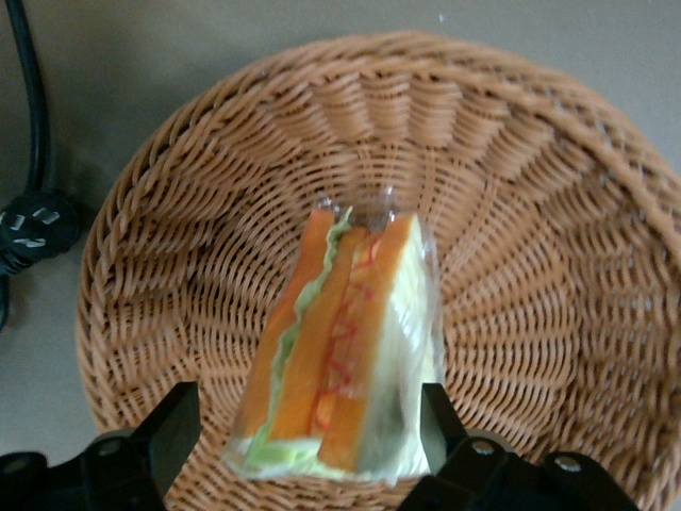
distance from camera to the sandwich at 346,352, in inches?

It's roughly 5.2 in from the lens.

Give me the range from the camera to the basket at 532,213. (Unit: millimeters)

The depth is 204 mm.

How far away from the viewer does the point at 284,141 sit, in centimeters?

Maybe 19.8 cm.

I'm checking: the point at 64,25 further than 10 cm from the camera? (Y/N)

Y.

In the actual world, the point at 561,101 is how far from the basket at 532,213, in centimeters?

About 6.4 cm apart.

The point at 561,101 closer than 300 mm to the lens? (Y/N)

Y.

